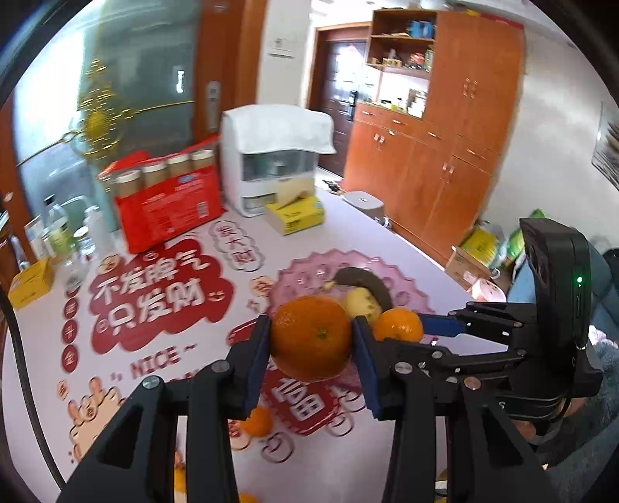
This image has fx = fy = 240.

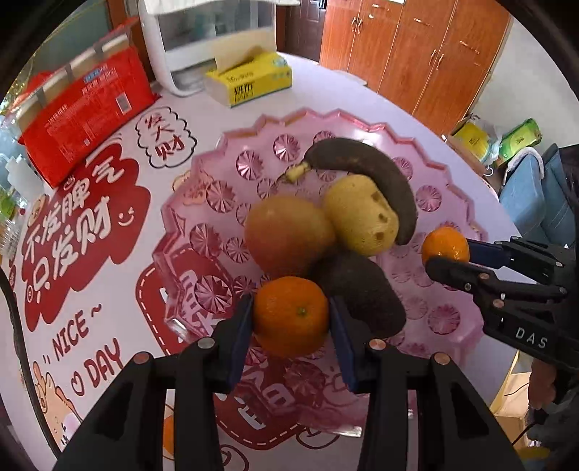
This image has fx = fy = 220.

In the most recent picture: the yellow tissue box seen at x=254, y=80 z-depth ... 11.3 inches.
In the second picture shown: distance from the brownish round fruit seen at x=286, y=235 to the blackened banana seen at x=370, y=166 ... 4.5 inches.
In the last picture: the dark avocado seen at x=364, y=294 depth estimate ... 5.6 inches.
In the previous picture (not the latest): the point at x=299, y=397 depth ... 11.9 inches.
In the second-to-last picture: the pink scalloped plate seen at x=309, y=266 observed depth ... 17.0 inches.
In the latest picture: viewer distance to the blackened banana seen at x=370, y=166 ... 7.5 inches.
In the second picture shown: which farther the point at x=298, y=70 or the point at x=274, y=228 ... The point at x=298, y=70.
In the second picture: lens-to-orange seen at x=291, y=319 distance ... 4.0 inches.
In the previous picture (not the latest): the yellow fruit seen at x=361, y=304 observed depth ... 14.5 inches.
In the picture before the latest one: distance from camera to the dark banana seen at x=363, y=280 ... 16.6 inches.
